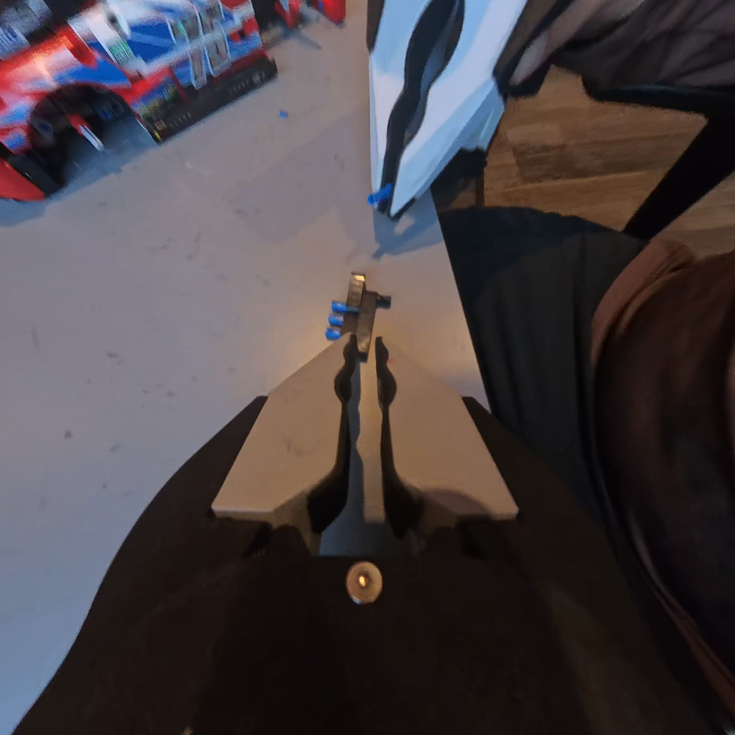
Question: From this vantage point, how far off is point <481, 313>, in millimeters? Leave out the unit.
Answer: 277

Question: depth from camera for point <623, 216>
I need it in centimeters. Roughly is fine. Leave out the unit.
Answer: 102

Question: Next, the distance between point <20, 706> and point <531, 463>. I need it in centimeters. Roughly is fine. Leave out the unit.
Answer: 22

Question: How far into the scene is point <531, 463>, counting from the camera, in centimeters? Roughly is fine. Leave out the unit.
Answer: 7

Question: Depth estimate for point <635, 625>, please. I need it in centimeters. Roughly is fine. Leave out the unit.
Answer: 5

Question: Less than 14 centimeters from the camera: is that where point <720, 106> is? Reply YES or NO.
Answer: NO

